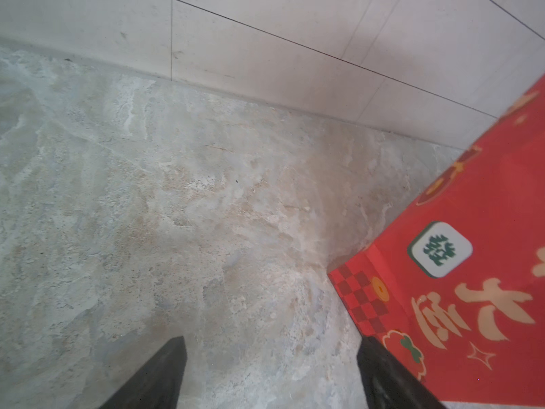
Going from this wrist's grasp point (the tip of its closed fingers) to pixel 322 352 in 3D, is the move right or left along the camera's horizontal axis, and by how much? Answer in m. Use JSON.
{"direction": "right", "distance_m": 0.043}

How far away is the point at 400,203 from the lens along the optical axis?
0.339m

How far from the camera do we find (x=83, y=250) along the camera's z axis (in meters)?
0.165

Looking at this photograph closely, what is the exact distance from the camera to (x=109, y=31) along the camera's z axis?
11.08 inches

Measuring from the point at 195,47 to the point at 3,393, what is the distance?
1.157 feet

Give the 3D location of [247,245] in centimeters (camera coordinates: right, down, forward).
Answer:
(-2.4, 3.7, 21.4)

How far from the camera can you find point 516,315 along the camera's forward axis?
11.9cm

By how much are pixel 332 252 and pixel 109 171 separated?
229 millimetres

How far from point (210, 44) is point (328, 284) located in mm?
319

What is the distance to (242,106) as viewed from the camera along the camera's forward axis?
0.326 m

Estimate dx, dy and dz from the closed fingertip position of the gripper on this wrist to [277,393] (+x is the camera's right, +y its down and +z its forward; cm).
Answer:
(0.5, 7.2, 6.7)

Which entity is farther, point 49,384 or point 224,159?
point 224,159

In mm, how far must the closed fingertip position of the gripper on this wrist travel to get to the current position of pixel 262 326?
96

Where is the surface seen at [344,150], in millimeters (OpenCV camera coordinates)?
(113, -77, 361)

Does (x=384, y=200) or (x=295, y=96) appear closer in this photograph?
(x=384, y=200)

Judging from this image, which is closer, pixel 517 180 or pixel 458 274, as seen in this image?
pixel 517 180

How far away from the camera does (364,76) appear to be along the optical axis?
39.7 centimetres

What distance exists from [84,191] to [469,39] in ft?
1.860

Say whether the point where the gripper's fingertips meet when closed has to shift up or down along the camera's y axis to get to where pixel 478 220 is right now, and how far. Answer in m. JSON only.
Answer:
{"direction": "up", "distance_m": 0.047}

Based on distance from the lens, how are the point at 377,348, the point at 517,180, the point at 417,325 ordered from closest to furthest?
the point at 377,348
the point at 517,180
the point at 417,325

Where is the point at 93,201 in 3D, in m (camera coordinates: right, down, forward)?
(-0.147, -0.002, 0.186)

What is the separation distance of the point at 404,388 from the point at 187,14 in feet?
1.221

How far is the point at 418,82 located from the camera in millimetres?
432

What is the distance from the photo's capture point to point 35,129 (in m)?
0.203

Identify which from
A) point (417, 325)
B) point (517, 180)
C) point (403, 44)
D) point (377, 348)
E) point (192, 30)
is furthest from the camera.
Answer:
point (403, 44)

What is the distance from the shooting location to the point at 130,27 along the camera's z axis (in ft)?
0.930

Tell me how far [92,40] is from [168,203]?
234 mm
